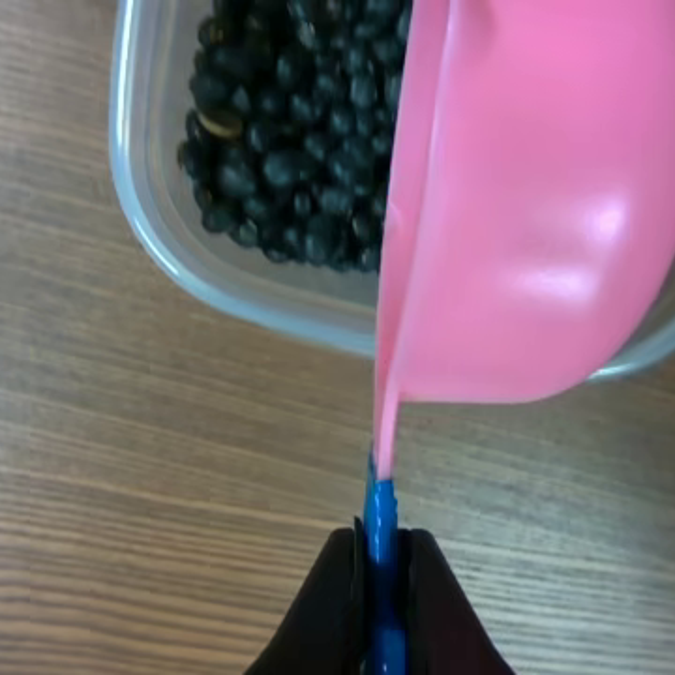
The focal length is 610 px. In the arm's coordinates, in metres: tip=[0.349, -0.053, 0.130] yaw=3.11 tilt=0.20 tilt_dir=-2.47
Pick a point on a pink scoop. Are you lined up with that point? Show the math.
Pink scoop: at (550, 137)
Going straight down, the gripper lands at: (327, 319)
Offset right in the image ≈ 0.023 m
Offset up in the image ≈ 0.063 m
Image right, in the arm's axes = (cos(yaw), sin(yaw)) = (cos(3.11), sin(3.11)) = (-1.000, 0.032)
Image up, in the arm's axes = (-sin(yaw), cos(yaw)) = (-0.032, -1.000)
Move = offset right · image right + offset up · image up = 0.023 · (-1.000, 0.032) + 0.063 · (-0.032, -1.000) = (-0.025, -0.062) m
New position = tip + move = (0.349, -0.053) + (-0.025, -0.062) = (0.324, -0.115) m
Distance to move = √((-0.025)² + (-0.062)²) = 0.067 m
Lined up (within 0.02 m)? 0.067 ≥ 0.02, so no
